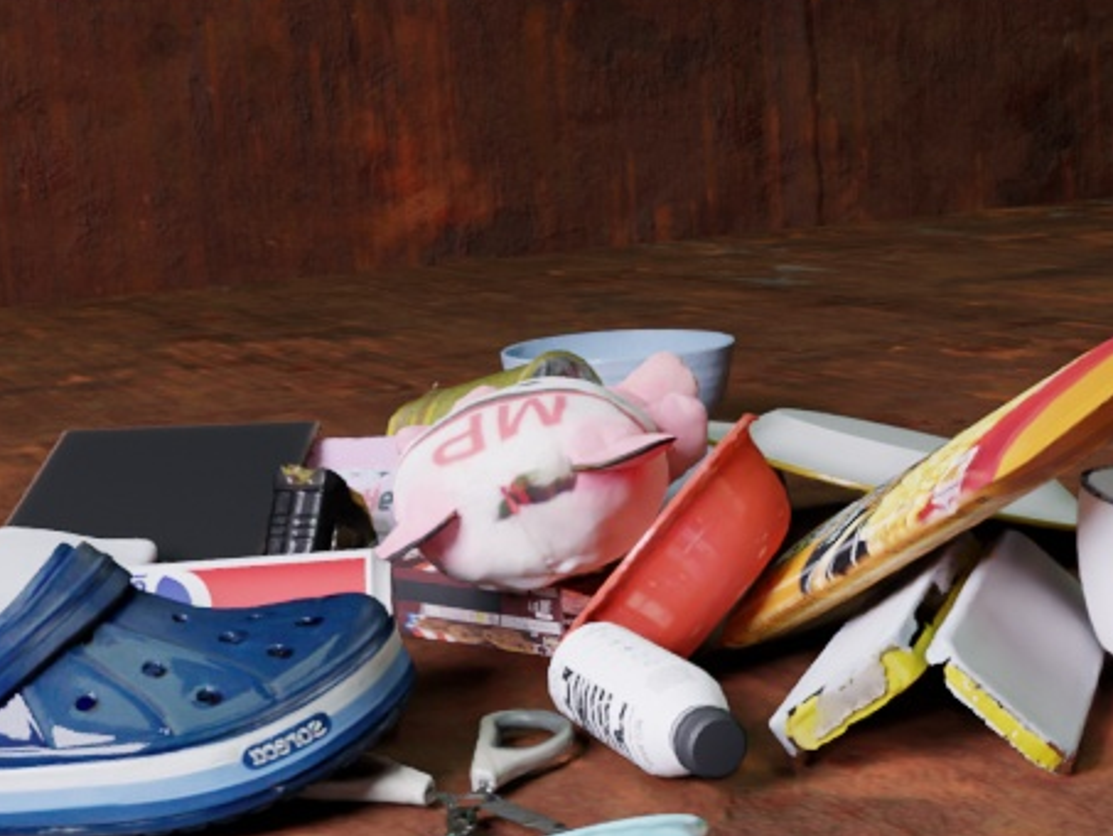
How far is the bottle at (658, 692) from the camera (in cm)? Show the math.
Opposite edges: (558, 644), (739, 764)
Physical size ≈ 7.9 cm
Size in the image = sqrt((739 - 558)^2 + (764 - 644)^2) = 217 px
Focal length ≈ 2250 px
Depth = focal length * physical size / size in the image = 2250 * 7.9 / 217 = 81.9 cm
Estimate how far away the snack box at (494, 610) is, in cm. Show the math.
Opposite edges: (391, 580), (596, 591)
Physical size ≈ 9.4 cm
Size in the image = sqrt((596 - 391)^2 + (591 - 580)^2) = 205 px
Depth = focal length * physical size / size in the image = 2250 * 9.4 / 205 = 103.2 cm
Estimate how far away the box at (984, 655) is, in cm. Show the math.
Opposite edges: (774, 712), (1090, 710)
Physical size ≈ 12.2 cm
Size in the image = sqrt((1090 - 774)^2 + (712 - 710)^2) = 316 px
Depth = focal length * physical size / size in the image = 2250 * 12.2 / 316 = 86.9 cm
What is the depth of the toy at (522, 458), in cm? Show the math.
Opposite edges: (391, 521), (705, 441)
Physical size ≈ 14.4 cm
Size in the image = sqrt((705 - 391)^2 + (521 - 441)^2) = 324 px
Depth = focal length * physical size / size in the image = 2250 * 14.4 / 324 = 100.0 cm
